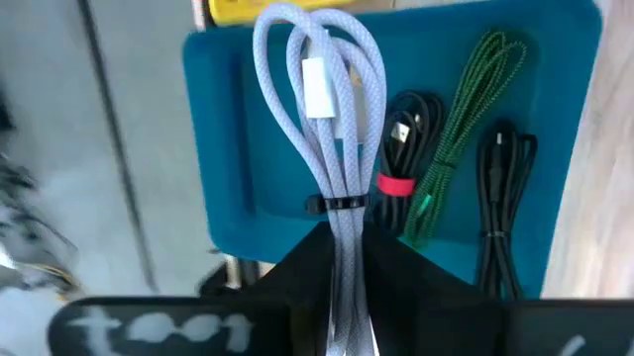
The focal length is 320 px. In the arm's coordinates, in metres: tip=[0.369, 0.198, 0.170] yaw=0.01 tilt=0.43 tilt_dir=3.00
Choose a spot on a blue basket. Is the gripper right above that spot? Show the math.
Blue basket: at (259, 182)
Where the gripper would land: (416, 152)
Error right in the image ≈ -0.163 m
Error up in the image ≈ -0.048 m
Image right, in the arm's axes = (cos(yaw), sin(yaw)) = (cos(0.01), sin(0.01)) = (1.000, 0.010)
Image up, in the arm's axes = (-sin(yaw), cos(yaw)) = (-0.010, 1.000)
Move = error right · image right + error up · image up = -0.163 · (1.000, 0.010) + (-0.048) · (-0.010, 1.000) = (-0.163, -0.050) m
New position = tip + move = (0.369, 0.198) + (-0.163, -0.050) = (0.206, 0.148) m
Distance to move = √((-0.163)² + (-0.050)²) = 0.170 m
Lined up (within 0.02 m)? 0.170 ≥ 0.02, so no
